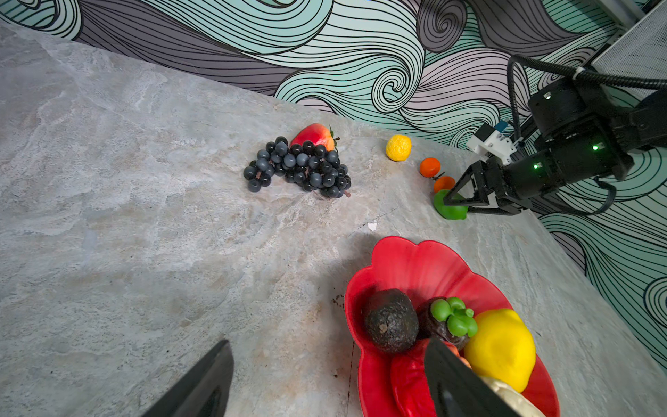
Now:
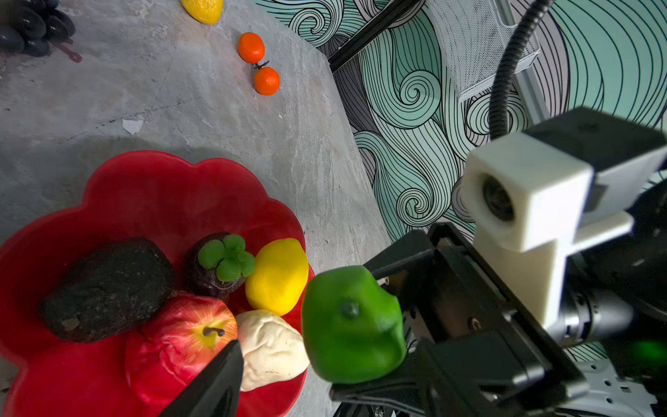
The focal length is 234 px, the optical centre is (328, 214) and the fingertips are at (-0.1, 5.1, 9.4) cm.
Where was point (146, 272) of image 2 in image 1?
[408, 309]
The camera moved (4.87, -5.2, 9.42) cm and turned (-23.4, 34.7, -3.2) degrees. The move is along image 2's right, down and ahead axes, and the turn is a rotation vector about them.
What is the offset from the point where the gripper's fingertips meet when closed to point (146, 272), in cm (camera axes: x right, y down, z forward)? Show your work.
Match in image 1: (408, 309)
Lens distortion: small
With the camera's turn undone = (408, 309) rotated by (23.4, -34.7, 3.2) degrees = (257, 206)
Parallax in x = 257 − 146 = 111 px
Pixels from centre = 257 − 328 = -71 px
Depth = (focal length × move right − pixels from centre × move ahead) ÷ parallax = (234 × 4.87 − (-71) × 9.42) ÷ 111 = (1139.58 − (-668.82)) ÷ 111 = 1808.4 ÷ 111 = 16.3 cm
Right of the camera ≈ -12.7 cm
Down from the camera ≈ 3.8 cm
Offset = (right, down, depth) − fingertips = (-12.7, 3.8, 16.3) − (-0.1, 5.1, 9.4) = (-12.6, -1.3, 6.9) cm
Between the fingers? no
